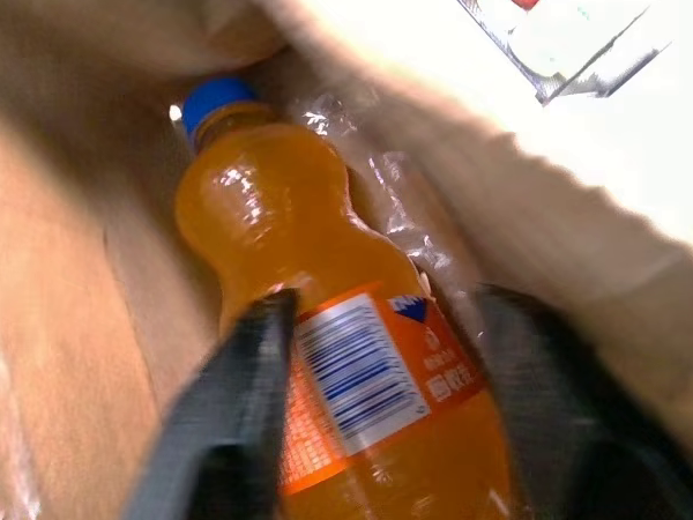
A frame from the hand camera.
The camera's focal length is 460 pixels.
**Question:** Tell me whether the spot at pixel (585, 380) is closer to the camera than the spot at pixel (319, 344).
A. No
B. Yes
**Answer:** B. Yes

**Question:** Tell me whether the spot at pixel (638, 420) is closer to the camera than the spot at pixel (276, 135).
A. No
B. Yes
**Answer:** B. Yes

**Question:** Tell me whether the spot at pixel (157, 453) is closer to the camera than the spot at pixel (216, 90).
A. No
B. Yes
**Answer:** B. Yes

**Question:** Could you estimate how far the spot at pixel (103, 191) is from the camera?
A. 55.8 cm
B. 14.9 cm
C. 35.9 cm
D. 23.1 cm
**Answer:** B. 14.9 cm

**Question:** How far is the spot at pixel (216, 90) from the spot at pixel (276, 135)?
A. 7.2 cm
B. 3.5 cm
**Answer:** B. 3.5 cm

